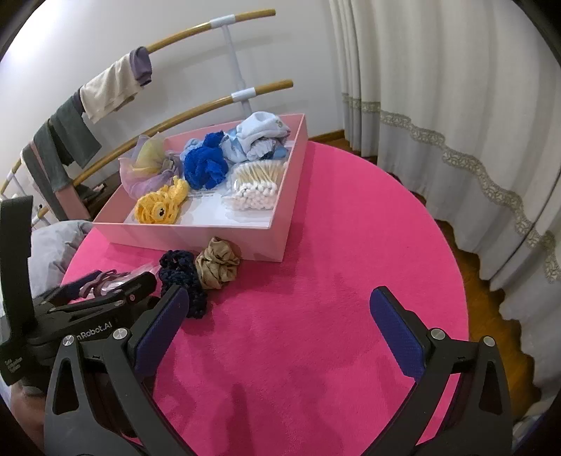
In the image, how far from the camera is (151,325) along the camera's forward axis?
2.72 inches

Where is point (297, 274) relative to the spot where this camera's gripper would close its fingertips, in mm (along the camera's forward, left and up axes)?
(54, -16, -5)

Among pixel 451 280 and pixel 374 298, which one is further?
pixel 451 280

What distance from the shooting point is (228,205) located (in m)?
0.240

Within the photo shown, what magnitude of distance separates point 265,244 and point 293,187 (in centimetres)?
8.7

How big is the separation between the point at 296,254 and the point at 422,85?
3.349 feet

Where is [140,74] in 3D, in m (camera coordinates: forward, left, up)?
(0.698, 0.671, 0.743)

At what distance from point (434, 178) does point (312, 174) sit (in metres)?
0.986

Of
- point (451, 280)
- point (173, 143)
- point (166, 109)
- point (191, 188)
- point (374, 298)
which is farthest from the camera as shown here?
point (166, 109)

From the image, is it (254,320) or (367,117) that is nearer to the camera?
(254,320)

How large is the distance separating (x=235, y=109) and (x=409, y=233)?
1487mm

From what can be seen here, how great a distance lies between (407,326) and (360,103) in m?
1.469

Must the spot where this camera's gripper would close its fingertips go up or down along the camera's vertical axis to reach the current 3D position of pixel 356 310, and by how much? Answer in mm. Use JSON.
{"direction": "down", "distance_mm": 28}

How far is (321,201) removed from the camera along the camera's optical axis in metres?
0.237

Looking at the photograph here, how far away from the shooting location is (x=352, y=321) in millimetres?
146

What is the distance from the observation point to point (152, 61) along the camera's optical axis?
889 millimetres

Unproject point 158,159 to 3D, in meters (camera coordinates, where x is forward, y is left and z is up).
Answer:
(0.288, 0.185, 0.104)

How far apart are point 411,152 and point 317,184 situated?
3.370ft

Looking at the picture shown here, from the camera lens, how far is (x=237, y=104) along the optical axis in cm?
132.1

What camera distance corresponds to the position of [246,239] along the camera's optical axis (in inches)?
6.95

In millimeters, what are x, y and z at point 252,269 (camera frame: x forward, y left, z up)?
(195, 24, -39)

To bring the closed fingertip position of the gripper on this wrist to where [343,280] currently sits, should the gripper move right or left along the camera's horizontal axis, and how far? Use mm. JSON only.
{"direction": "right", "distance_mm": 53}

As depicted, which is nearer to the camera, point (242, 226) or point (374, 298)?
point (374, 298)

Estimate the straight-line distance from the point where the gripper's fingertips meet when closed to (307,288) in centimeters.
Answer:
5.1

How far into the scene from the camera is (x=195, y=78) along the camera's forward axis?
3.594 ft

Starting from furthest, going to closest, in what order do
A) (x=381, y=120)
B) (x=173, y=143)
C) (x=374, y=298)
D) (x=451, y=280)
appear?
(x=381, y=120), (x=173, y=143), (x=451, y=280), (x=374, y=298)

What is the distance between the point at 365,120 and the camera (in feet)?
3.942
